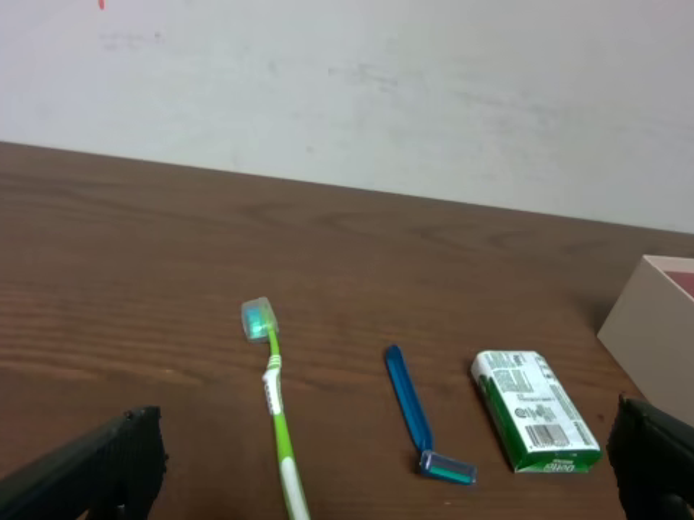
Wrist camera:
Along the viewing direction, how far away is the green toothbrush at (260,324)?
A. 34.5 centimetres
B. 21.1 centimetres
A
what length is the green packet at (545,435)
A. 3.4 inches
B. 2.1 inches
A
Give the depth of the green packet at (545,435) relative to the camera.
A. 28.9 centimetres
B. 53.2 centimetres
A
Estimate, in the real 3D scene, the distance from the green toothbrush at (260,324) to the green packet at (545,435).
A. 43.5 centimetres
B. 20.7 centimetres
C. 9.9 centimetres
B
